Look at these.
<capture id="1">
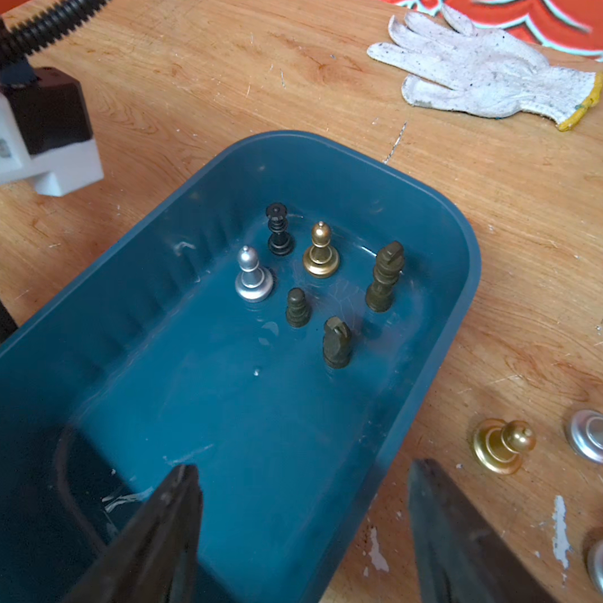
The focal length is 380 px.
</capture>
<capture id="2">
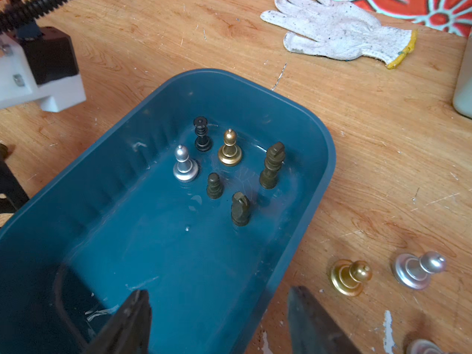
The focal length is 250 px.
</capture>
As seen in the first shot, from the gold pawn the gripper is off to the left.
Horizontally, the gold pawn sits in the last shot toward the right.
